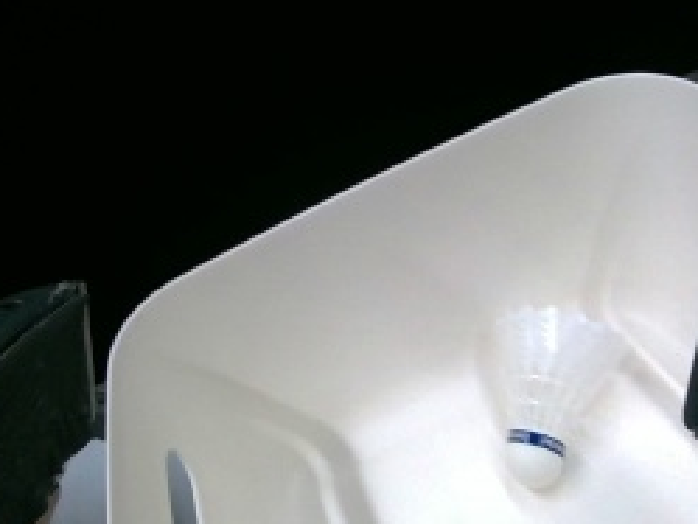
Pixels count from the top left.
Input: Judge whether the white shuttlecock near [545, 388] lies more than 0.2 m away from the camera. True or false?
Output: true
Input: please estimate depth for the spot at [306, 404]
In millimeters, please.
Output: 328 mm
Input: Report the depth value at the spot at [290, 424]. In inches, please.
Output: 13.0 in
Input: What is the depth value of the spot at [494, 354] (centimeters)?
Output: 34.9 cm
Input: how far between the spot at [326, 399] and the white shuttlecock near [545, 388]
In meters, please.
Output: 0.119 m
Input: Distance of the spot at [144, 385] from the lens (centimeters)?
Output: 24.9 cm
